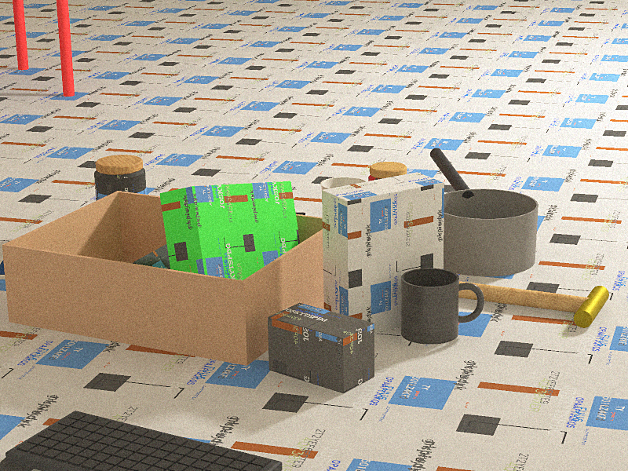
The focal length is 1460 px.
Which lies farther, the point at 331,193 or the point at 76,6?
the point at 76,6

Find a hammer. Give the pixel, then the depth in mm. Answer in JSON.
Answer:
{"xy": [545, 301], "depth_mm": 2144}

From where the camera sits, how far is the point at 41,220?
2.622m

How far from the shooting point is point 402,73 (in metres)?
3.782

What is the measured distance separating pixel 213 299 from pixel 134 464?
13.98 inches

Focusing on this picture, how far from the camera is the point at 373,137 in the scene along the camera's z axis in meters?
3.149

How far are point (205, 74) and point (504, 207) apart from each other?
155.6cm

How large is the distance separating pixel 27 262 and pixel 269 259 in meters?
0.348

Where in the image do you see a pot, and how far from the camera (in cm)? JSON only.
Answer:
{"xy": [486, 237], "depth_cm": 227.7}

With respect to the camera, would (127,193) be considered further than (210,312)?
Yes

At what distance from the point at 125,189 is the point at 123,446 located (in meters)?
0.840

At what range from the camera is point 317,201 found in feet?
8.877

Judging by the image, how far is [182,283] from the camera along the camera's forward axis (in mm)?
1988

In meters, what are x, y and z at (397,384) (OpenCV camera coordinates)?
(0.109, 0.195, 1.911)

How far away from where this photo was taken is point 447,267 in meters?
2.327

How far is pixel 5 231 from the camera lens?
8.426 ft

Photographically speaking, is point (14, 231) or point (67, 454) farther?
point (14, 231)

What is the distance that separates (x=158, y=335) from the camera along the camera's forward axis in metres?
2.032

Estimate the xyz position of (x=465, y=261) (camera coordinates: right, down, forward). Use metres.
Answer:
(0.239, 0.040, 2.299)
